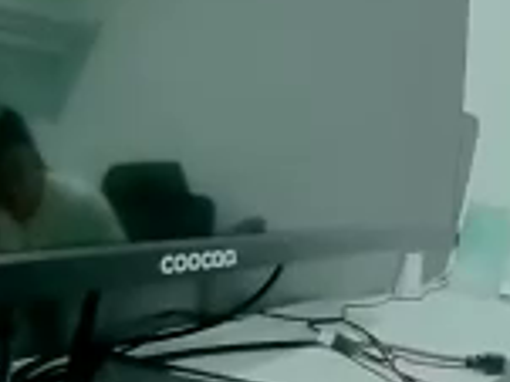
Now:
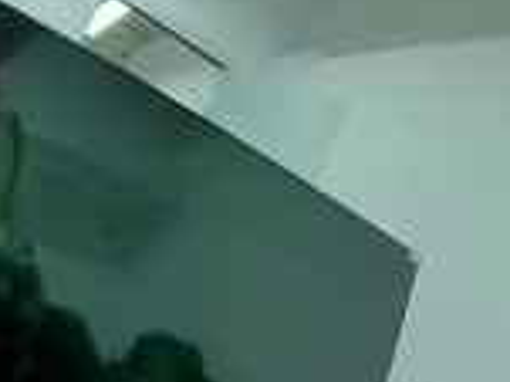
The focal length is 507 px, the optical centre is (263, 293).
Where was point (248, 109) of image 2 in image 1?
out of view
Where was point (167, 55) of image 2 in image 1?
out of view
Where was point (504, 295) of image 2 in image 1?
[496, 28]
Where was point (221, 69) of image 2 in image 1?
out of view
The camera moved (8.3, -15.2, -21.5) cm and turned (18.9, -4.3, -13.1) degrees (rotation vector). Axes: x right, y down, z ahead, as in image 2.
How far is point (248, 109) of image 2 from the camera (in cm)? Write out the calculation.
Match in image 1: out of view, so can't triangulate
Depth ≈ 278.3 cm
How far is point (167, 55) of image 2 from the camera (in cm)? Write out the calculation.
Match in image 1: out of view, so can't triangulate
Depth ≈ 288.7 cm
